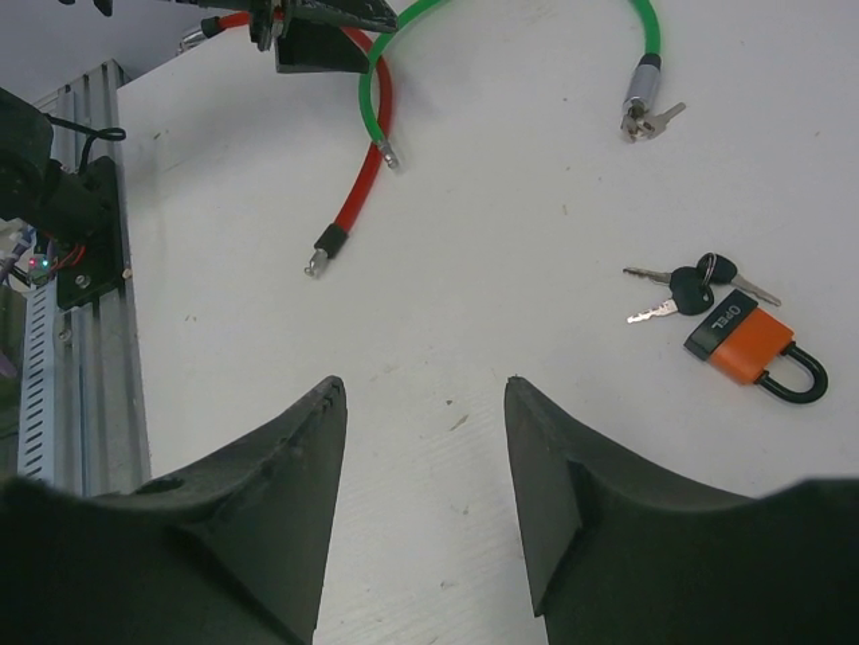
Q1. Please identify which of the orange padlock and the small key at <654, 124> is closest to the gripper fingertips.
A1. orange padlock

